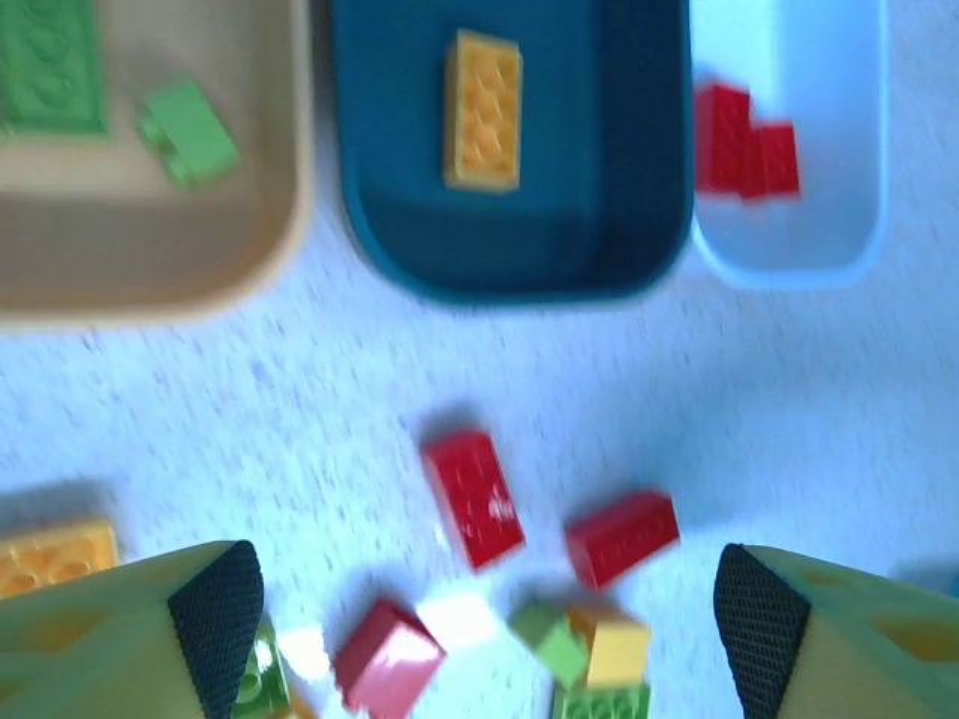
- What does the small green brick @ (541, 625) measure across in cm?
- around 2.2 centimetres
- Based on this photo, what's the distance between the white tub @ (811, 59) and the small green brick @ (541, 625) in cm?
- around 38.5 centimetres
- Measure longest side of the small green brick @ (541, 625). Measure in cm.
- around 4.3 centimetres
